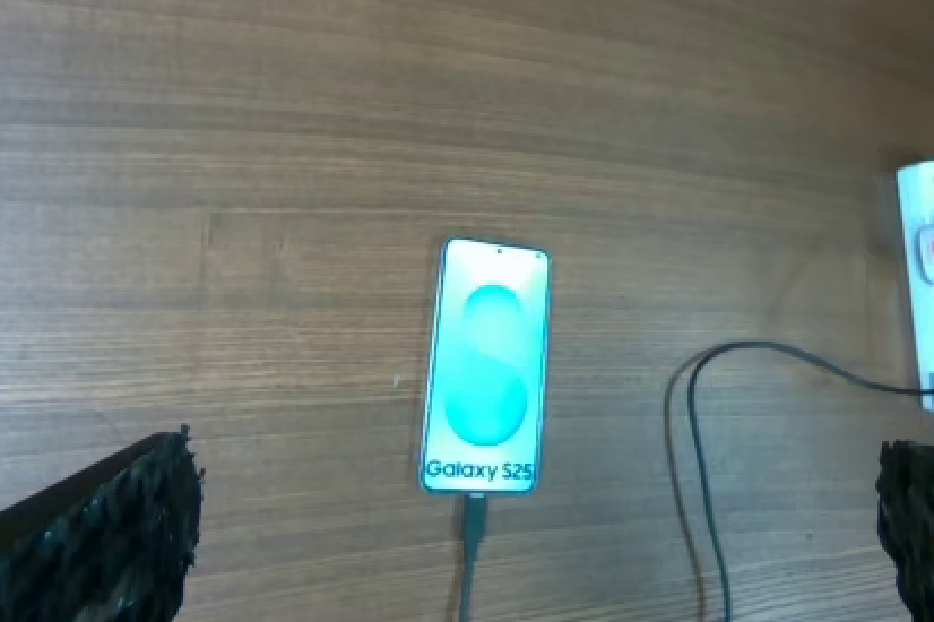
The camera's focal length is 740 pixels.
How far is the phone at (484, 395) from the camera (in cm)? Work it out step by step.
Real span ≈ 14.4 cm
Endpoints: (478, 492), (494, 246)
Span in pixels = √((494 - 478)² + (492 - 246)²) = 247 px
Depth = focal length × real span / span in pixels = 740 × 14.4 / 247 = 43.1 cm
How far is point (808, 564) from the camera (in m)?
0.51
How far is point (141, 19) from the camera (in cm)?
40.4
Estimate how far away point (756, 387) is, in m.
0.52
